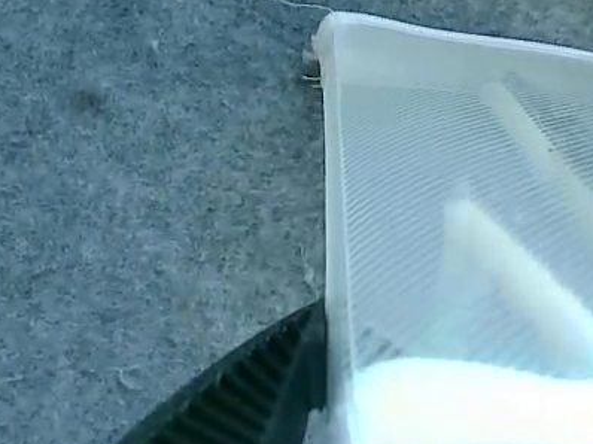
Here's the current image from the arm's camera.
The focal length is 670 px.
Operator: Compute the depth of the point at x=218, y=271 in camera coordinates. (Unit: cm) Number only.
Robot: 27.1
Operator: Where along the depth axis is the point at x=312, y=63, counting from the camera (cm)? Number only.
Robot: 27.9
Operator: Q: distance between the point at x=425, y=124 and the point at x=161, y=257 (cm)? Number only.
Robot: 11.6
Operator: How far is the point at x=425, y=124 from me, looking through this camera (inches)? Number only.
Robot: 9.5
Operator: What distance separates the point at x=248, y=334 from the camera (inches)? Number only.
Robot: 10.5
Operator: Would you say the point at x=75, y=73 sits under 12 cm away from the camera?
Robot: no
